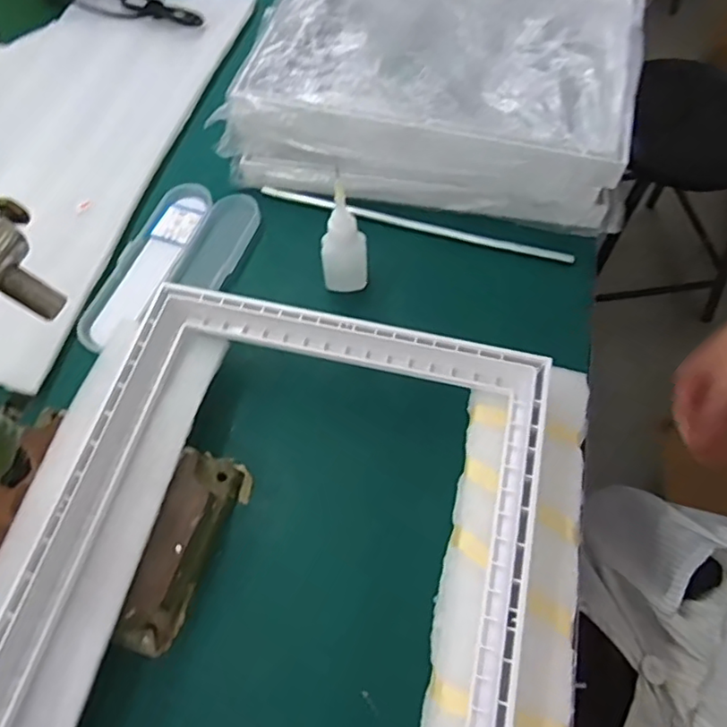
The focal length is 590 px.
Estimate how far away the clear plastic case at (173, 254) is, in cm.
49.7
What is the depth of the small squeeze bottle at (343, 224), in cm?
44.9
